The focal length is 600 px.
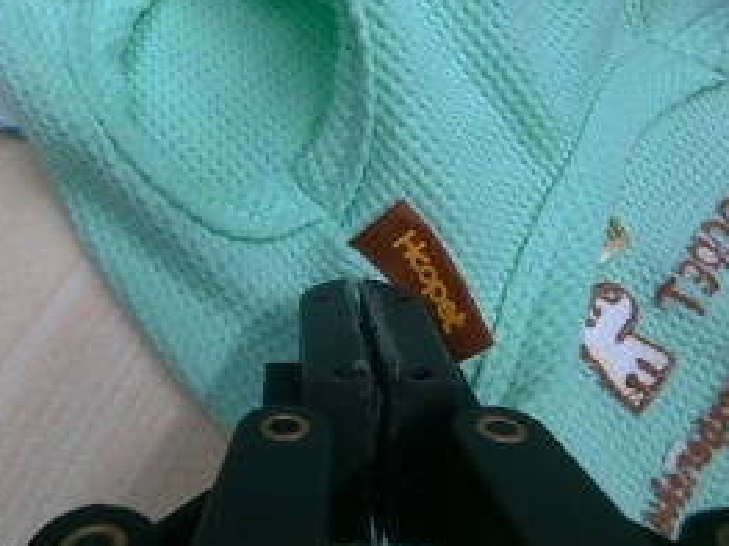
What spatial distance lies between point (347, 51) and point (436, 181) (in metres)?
0.030

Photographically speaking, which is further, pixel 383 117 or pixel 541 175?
pixel 541 175

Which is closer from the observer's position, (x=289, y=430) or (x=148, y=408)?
(x=289, y=430)

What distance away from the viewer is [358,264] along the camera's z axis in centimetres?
10.2

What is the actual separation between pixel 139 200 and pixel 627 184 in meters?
0.107

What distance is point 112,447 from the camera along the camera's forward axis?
0.330ft

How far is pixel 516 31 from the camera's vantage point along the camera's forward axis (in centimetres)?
13.5

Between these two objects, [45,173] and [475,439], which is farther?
[45,173]

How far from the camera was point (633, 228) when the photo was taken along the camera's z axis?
0.140 metres

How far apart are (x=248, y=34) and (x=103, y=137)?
35mm

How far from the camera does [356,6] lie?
0.107m

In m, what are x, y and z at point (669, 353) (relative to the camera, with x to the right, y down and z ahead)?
(0.062, 0.017, 0.129)

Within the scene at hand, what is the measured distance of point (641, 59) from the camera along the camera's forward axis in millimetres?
159

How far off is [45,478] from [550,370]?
0.095m

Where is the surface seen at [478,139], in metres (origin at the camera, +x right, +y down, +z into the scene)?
(0.023, -0.028, 0.131)

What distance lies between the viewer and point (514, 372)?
0.106 meters

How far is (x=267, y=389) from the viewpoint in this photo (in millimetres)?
83
